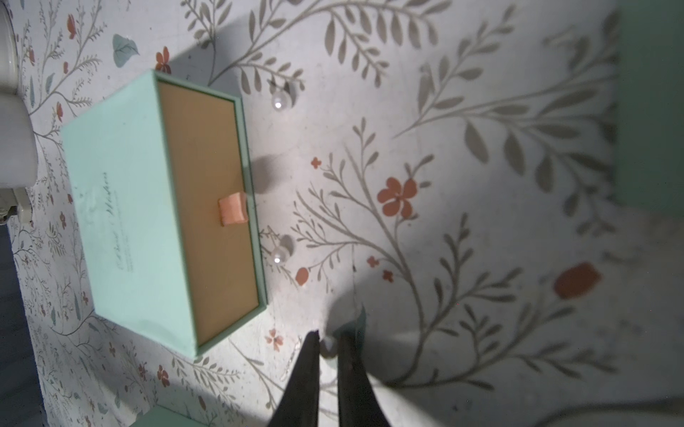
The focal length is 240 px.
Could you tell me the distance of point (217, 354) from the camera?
14.1 centimetres

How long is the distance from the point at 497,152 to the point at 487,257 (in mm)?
27

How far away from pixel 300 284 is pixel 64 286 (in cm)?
34.7

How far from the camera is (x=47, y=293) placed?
0.321m

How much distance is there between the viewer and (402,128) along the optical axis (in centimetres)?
7.4

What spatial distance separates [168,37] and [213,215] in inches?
3.90

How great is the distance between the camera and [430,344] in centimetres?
7.9

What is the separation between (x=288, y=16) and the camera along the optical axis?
89 mm

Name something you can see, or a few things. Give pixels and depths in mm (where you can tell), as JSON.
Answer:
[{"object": "closed mint box", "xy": [122, 206], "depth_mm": 96}, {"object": "pale round earring", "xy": [329, 346]}]

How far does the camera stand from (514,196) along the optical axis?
0.063 metres

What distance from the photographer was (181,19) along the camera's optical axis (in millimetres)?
118

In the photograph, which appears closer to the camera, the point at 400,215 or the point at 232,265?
the point at 400,215

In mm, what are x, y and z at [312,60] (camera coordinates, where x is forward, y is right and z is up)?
(86, -7, 50)

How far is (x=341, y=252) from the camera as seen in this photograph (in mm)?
91

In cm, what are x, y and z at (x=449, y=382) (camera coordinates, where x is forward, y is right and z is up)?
(7.8, 3.8, -5.2)

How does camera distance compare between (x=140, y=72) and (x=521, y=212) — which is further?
(x=140, y=72)

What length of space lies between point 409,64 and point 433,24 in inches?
0.42
